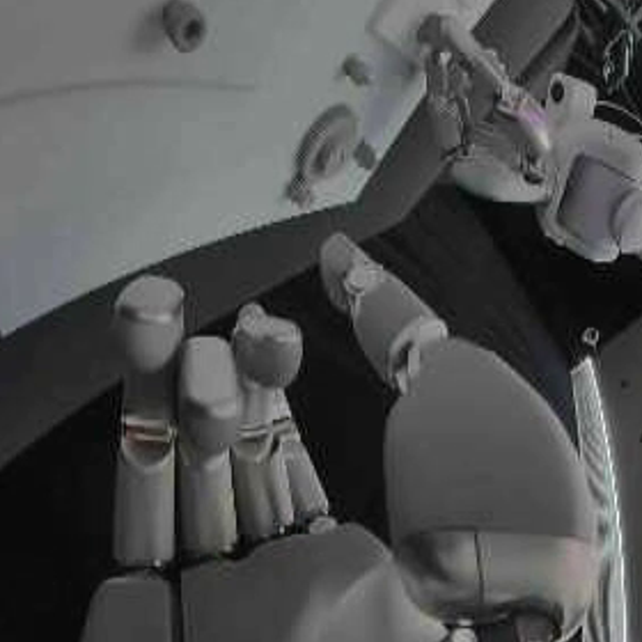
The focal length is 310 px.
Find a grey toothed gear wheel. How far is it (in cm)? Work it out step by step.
Pixel: (333, 138)
Edges: (287, 188), (356, 114)
Span in the image = √((356 - 287)² + (188 - 114)²) = 101 px
Real span ≈ 7.2 cm
Depth = focal length · real span / span in the image = 310 · 7.2 / 101 = 22.1 cm
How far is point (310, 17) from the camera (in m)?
0.118
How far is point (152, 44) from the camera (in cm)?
7.9
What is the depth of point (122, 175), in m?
0.114
